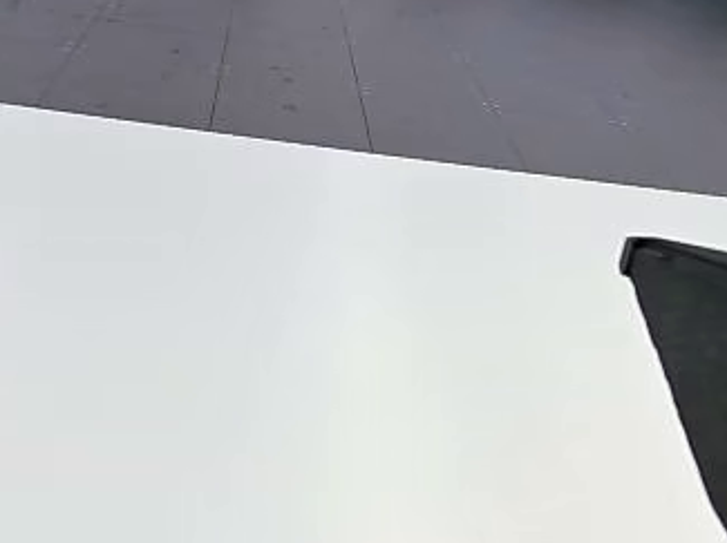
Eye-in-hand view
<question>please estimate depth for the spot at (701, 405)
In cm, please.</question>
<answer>8.8 centimetres</answer>
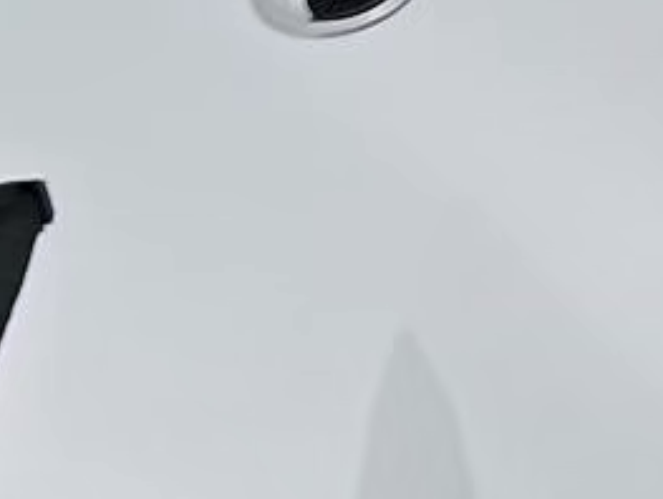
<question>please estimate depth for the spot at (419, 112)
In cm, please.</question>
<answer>22.9 centimetres</answer>
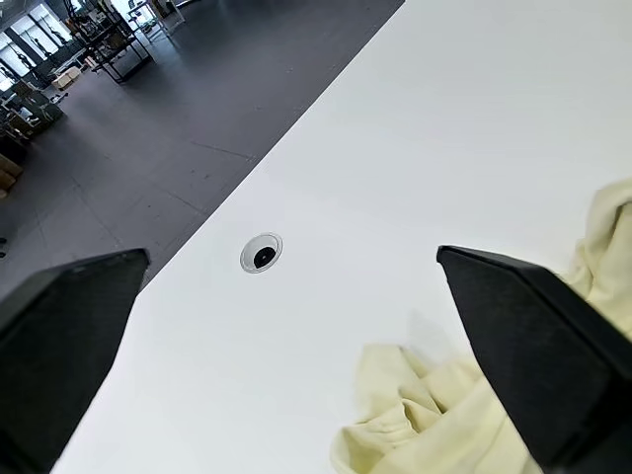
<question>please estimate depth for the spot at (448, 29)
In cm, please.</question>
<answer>54.4 centimetres</answer>
